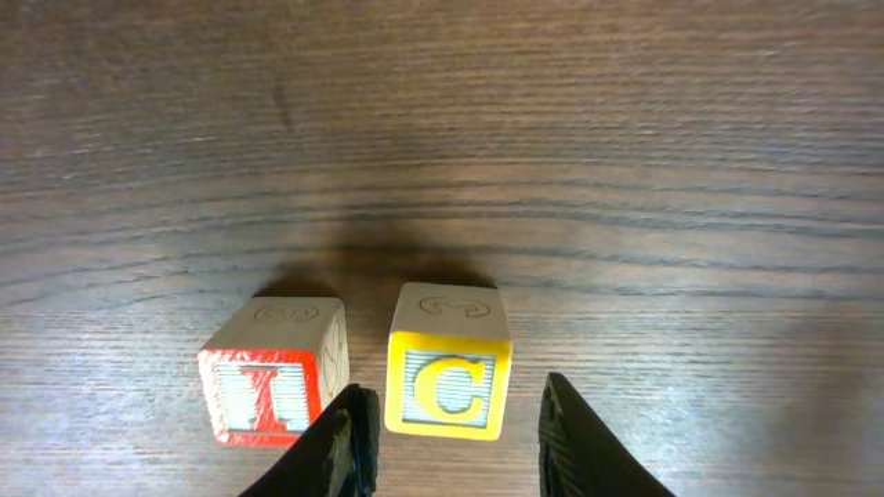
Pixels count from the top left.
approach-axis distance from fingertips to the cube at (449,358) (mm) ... 15
